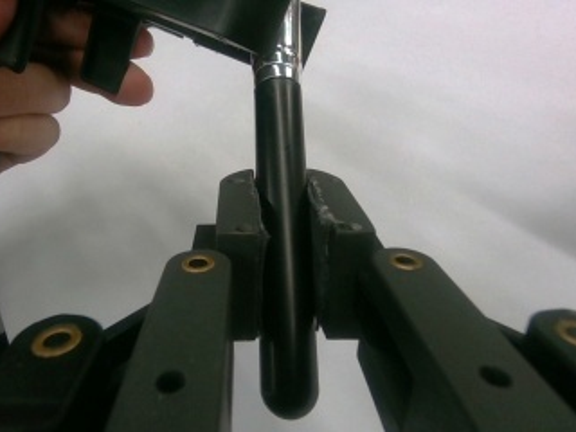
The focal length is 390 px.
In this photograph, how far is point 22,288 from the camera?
9.17 inches

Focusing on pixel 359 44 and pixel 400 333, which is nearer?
pixel 400 333

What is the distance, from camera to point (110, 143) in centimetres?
30.9

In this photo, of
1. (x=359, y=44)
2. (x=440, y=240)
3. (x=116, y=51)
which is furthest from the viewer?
(x=359, y=44)

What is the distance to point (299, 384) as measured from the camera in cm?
8.4

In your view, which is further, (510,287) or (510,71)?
(510,71)

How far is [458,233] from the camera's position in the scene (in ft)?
0.67

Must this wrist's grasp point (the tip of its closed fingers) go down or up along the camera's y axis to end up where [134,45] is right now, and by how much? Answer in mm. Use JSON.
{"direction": "up", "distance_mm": 78}

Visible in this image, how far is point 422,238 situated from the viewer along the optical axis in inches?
8.10

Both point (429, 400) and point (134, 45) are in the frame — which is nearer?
point (429, 400)

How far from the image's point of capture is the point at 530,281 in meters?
0.18

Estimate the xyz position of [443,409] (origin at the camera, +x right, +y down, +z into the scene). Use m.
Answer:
(0.019, 0.024, 0.050)

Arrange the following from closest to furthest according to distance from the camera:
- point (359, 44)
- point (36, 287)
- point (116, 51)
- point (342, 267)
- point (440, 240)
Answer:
point (342, 267) < point (116, 51) < point (440, 240) < point (36, 287) < point (359, 44)

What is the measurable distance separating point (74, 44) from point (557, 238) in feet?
0.76

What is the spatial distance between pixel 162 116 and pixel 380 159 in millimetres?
182

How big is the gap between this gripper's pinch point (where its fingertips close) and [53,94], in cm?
11.6

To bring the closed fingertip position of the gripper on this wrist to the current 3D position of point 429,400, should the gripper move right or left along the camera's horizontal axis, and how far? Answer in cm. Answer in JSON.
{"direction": "right", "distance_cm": 2.1}

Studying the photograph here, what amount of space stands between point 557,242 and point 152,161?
249mm

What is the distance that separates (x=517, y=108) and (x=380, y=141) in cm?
8.2

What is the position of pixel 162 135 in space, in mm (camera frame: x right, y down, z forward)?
(-99, -64, 302)

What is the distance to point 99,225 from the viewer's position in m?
0.25

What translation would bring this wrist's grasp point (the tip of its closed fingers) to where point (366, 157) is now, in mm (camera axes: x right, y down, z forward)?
(50, -43, 135)

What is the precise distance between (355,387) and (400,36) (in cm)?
27.6

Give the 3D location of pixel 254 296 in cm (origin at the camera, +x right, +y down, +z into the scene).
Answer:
(-0.7, 1.6, 7.9)

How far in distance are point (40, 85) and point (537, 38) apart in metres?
0.32

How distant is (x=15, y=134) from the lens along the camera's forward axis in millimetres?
145

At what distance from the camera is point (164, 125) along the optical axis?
1.016ft
